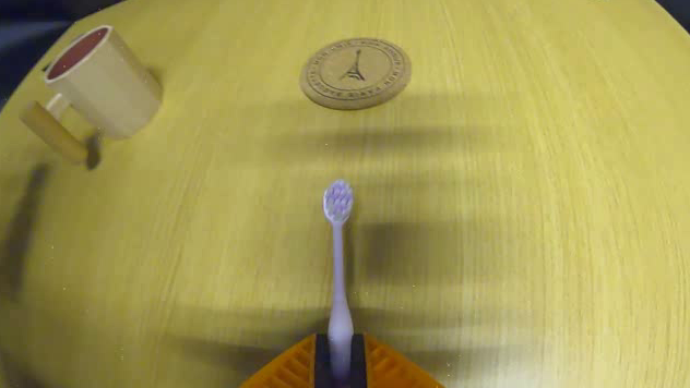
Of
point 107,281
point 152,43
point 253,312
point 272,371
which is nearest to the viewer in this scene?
point 272,371

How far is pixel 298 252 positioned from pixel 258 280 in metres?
0.033

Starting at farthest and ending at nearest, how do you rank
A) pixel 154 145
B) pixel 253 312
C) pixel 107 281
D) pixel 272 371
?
1. pixel 154 145
2. pixel 107 281
3. pixel 253 312
4. pixel 272 371

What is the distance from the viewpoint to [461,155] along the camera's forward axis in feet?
0.745

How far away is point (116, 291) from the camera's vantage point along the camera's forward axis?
0.220 metres

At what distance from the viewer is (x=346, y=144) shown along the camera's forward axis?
9.74 inches

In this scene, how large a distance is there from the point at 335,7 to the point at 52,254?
1.381 feet

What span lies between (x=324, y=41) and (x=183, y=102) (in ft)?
0.503

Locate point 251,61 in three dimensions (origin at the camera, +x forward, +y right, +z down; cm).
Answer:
(31.5, -9.1, -14.9)

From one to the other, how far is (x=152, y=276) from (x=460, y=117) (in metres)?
0.262

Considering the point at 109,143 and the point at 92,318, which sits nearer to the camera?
the point at 92,318

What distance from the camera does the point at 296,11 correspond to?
0.349 meters

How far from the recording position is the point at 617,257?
172 millimetres

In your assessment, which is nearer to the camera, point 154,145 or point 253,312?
point 253,312

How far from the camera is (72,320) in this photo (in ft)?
0.697

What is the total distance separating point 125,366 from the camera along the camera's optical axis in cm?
19.0

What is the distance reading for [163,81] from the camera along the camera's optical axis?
0.330 metres

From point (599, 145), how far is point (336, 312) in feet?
0.746

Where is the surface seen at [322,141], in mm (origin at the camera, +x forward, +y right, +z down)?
(253, -16, -44)

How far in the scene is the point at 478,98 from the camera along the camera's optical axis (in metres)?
0.247

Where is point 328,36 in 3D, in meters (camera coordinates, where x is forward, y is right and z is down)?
(0.313, -0.015, -0.176)

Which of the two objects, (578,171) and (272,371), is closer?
(272,371)

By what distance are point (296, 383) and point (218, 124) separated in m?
0.242
